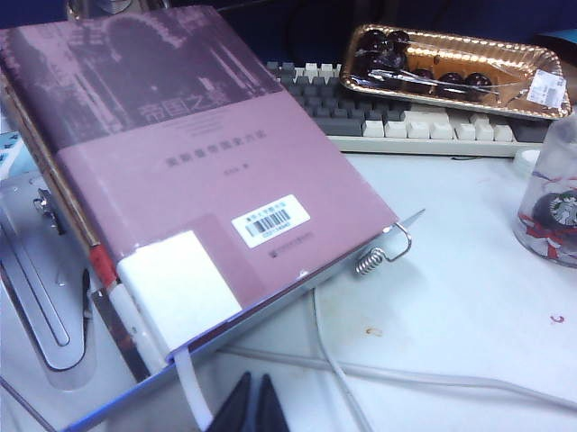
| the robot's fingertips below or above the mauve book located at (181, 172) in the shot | below |
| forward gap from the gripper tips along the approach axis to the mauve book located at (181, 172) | 13.5 cm |
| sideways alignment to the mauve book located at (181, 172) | 5.2 cm left |
